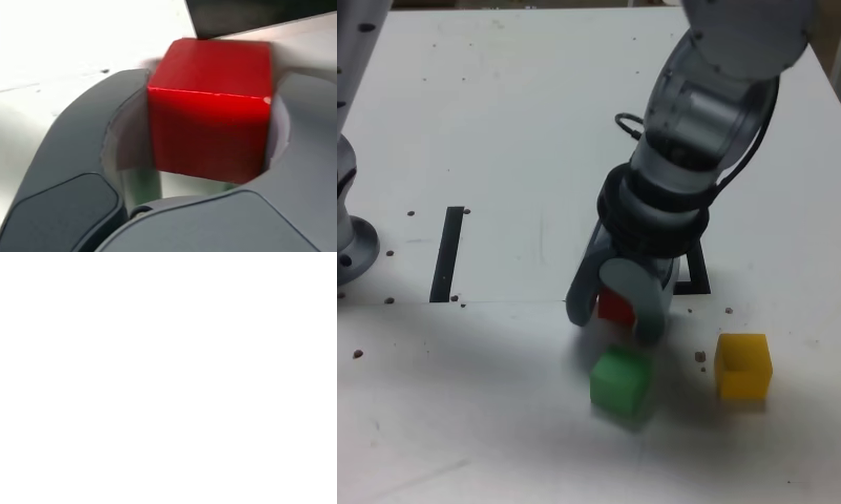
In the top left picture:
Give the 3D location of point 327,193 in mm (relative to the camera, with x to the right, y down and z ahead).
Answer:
(32, 14, 66)

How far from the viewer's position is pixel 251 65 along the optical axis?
11.6 centimetres

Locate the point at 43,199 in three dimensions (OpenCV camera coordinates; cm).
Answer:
(-2.9, 1.7, 7.3)

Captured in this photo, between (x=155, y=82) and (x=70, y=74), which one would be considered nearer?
(x=155, y=82)

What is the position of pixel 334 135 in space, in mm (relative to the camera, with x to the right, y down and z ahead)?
(41, 2, 80)

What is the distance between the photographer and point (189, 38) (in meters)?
0.138

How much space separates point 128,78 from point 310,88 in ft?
0.202

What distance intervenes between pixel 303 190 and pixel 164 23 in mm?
96

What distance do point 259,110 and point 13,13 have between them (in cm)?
13.3

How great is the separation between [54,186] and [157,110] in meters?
0.049

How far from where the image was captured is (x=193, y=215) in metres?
0.064

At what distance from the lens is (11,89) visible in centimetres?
19.2

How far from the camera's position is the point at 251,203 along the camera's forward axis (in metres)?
0.065

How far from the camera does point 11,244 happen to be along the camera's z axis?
0.065 metres

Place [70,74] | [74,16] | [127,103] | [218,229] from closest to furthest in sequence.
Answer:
1. [218,229]
2. [127,103]
3. [74,16]
4. [70,74]

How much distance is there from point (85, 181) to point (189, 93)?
0.047 meters

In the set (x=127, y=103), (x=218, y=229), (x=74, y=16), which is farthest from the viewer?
(x=74, y=16)

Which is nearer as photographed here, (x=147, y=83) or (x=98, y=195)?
(x=98, y=195)

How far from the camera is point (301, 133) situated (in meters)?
0.081

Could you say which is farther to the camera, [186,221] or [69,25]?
[69,25]

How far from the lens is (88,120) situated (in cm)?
9.4

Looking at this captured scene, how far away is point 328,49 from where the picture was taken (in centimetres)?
12.5
